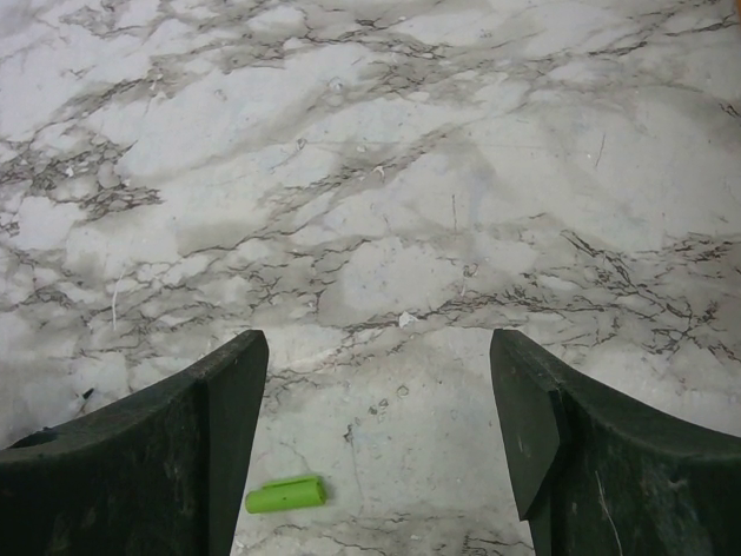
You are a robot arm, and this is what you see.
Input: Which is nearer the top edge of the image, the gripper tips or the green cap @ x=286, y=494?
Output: The gripper tips.
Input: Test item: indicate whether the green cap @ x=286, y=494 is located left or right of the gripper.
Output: Left.
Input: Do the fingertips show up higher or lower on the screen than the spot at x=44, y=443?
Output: Higher.
